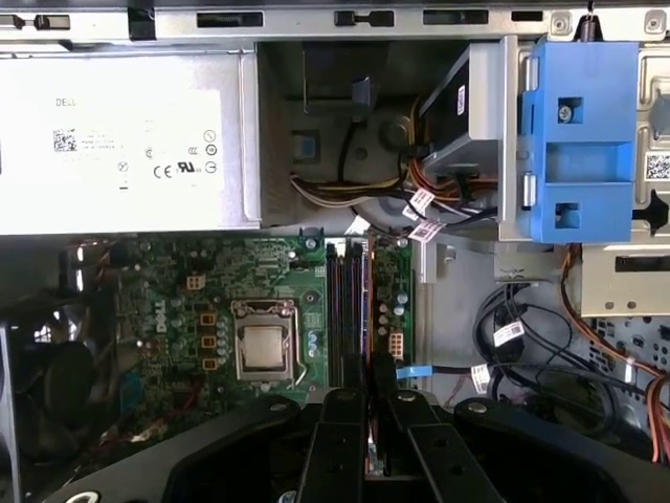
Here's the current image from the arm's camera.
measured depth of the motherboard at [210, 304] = 33 cm
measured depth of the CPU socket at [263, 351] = 33 cm
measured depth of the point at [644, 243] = 18 cm
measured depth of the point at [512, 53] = 17 cm
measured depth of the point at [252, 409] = 11 cm
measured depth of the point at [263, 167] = 19 cm
